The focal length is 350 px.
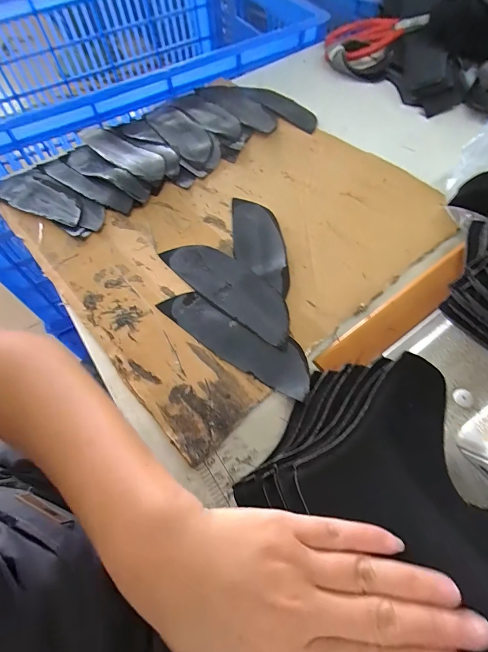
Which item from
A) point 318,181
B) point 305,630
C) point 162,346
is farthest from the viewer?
point 318,181

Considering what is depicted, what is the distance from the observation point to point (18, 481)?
0.393 meters

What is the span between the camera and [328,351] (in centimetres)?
28.8

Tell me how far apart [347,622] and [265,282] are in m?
0.236

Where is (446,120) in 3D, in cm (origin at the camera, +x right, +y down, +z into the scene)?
(25.4, -25.8, 44.1)

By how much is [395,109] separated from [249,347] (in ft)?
1.296

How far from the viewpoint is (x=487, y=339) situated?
249mm

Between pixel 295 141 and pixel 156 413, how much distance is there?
1.159ft

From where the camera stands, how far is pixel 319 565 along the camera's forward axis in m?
0.175

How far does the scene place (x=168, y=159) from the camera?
399 mm

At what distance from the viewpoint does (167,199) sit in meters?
0.383

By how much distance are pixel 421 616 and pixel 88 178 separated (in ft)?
1.545

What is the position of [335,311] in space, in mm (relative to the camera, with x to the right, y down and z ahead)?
(80, -13, 306)

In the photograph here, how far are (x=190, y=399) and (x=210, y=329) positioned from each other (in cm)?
6.3

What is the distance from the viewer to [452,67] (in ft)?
1.491

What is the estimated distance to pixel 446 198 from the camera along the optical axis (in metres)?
0.348

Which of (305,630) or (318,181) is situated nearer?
(305,630)

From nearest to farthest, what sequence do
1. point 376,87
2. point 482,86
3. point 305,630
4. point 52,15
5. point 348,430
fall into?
point 305,630 → point 348,430 → point 482,86 → point 376,87 → point 52,15

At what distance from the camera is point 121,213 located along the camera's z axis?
379 millimetres

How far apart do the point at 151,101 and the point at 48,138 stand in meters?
0.156

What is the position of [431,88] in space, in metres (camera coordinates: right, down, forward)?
(0.239, -0.303, 0.449)

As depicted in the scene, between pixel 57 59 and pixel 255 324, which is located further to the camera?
pixel 57 59

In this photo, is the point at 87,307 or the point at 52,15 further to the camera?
the point at 52,15
